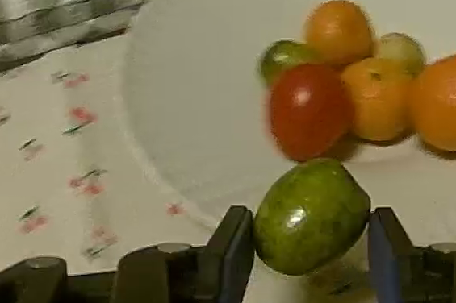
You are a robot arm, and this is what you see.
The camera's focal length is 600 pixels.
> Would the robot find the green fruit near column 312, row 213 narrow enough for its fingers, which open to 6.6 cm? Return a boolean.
True
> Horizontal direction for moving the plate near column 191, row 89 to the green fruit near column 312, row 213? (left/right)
Right
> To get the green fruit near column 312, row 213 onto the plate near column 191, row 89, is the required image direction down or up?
Up
